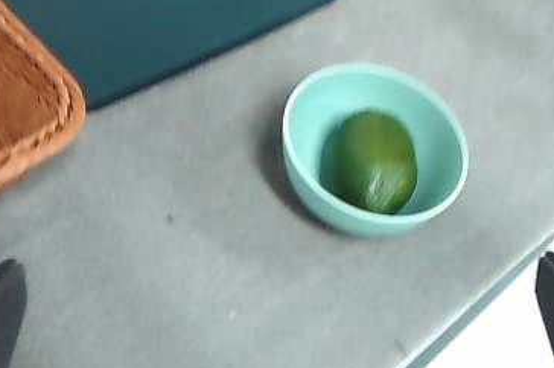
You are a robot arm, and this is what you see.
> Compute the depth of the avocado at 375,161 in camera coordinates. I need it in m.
0.436m.
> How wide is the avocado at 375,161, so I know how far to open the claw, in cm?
5.7cm.
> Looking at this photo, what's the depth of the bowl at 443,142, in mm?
461mm.
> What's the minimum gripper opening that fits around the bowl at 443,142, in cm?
12.1cm.
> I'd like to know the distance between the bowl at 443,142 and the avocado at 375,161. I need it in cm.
5.6cm.
